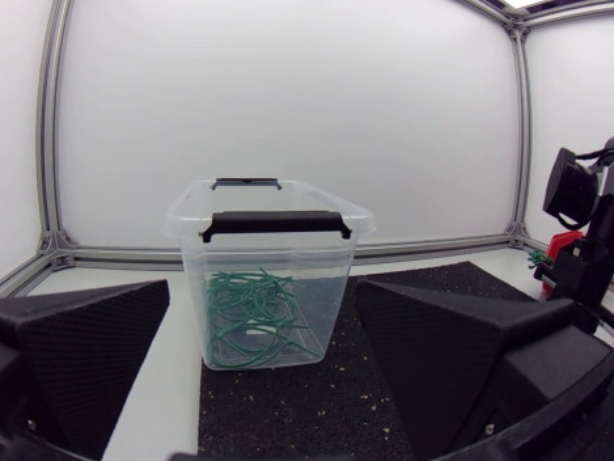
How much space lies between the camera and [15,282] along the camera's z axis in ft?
1.028

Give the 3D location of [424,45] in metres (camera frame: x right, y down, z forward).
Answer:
(0.329, -0.469, 0.625)

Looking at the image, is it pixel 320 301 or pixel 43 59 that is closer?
pixel 320 301

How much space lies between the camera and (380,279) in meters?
0.561

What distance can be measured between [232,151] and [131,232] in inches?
11.07

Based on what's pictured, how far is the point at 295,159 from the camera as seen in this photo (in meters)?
0.613

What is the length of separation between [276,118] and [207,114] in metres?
0.143

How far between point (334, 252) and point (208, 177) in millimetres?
402

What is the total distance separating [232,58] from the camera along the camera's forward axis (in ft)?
1.705

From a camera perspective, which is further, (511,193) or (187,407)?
(511,193)

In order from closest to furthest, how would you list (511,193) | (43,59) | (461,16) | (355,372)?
(355,372)
(43,59)
(461,16)
(511,193)

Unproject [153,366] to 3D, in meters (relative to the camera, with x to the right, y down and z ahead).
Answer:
(-0.169, 0.162, 0.285)

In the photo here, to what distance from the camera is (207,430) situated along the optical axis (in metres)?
0.208

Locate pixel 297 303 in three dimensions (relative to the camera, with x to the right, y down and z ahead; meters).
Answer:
(-0.008, 0.069, 0.276)

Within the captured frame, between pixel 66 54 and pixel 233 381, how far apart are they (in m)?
0.718

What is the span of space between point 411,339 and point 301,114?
0.586m

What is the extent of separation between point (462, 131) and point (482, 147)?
3.92 inches

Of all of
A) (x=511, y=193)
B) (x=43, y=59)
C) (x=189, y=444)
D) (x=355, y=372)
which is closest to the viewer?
(x=189, y=444)

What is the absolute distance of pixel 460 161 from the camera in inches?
29.05

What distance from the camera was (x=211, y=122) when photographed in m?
0.545

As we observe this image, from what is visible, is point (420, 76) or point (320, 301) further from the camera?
point (420, 76)

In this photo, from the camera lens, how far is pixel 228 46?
510 mm

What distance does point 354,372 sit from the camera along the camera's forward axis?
308 mm
